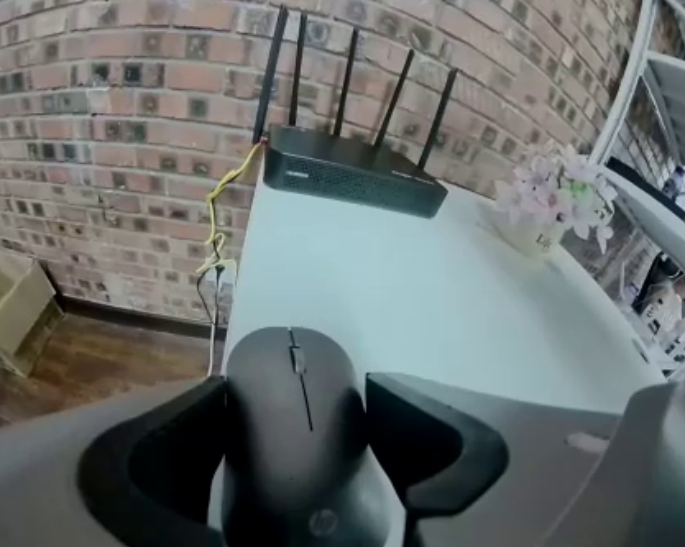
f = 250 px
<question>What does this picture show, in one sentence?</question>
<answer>It shows a black mouse between the fingers of a gripper at a white table, with a router and a pot of flowers on it.</answer>
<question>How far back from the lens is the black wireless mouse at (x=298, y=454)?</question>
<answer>0.089m</answer>
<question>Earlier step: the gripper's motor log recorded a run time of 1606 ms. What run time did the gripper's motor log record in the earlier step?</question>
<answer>The log recorded a run time of 1606 ms.</answer>
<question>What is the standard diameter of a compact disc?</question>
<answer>12 centimetres</answer>
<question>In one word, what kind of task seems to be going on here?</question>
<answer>Grasping</answer>
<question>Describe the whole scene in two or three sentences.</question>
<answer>A gripper with dark fingers holds a black computer mouse at a white table. A black router with several upright antennas sits on the table against a brick wall, with a yellow cable beside it. A pot of pale pink flowers stands to the right, near a white shelf.</answer>
